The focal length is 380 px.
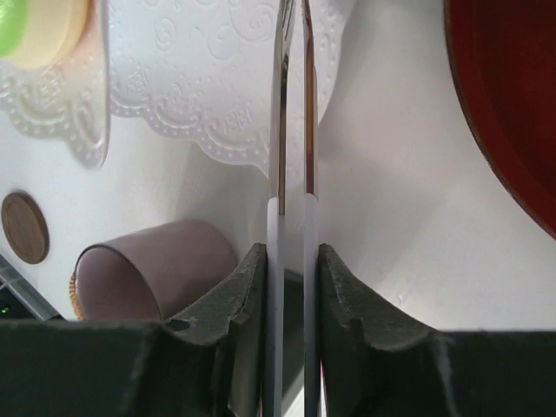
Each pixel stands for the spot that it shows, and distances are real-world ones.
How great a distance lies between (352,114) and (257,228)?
0.112 metres

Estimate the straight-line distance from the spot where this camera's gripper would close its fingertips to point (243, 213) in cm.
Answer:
14.5

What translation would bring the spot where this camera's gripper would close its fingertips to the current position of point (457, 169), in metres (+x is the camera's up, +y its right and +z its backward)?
(0.039, 0.094, -0.054)

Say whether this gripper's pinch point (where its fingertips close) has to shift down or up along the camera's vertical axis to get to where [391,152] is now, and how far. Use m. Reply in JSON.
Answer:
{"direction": "up", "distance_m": 0.050}

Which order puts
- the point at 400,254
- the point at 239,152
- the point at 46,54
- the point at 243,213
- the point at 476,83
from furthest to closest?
the point at 243,213
the point at 239,152
the point at 400,254
the point at 476,83
the point at 46,54

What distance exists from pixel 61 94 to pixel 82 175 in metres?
0.265

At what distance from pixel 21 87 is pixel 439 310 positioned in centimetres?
24.7

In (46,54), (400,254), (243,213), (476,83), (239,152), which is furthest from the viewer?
(243,213)

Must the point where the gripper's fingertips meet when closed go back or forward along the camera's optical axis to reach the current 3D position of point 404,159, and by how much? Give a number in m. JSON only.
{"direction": "forward", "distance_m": 0.069}

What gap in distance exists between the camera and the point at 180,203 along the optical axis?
1.064 feet

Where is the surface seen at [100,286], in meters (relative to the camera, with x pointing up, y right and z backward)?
(-0.056, -0.128, -0.277)

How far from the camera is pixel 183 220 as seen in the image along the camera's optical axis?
315 mm

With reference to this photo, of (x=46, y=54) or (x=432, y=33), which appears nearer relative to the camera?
(x=46, y=54)

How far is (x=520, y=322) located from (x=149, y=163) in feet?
0.982

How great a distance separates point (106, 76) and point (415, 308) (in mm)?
212

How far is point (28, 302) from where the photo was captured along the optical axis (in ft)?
1.707

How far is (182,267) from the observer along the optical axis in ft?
0.839

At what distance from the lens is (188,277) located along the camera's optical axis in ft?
0.841

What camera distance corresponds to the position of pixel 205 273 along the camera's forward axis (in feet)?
0.889

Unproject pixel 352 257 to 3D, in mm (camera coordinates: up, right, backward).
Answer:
(-33, 50, -251)

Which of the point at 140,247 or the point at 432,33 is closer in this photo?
the point at 432,33

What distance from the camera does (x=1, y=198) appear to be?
0.489m

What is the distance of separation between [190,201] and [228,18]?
5.63 inches

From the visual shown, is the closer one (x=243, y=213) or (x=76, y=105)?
(x=76, y=105)

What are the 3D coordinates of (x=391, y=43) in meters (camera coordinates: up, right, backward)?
(0.093, 0.064, -0.207)

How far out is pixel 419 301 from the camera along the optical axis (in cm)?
23.3

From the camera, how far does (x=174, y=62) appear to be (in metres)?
0.286
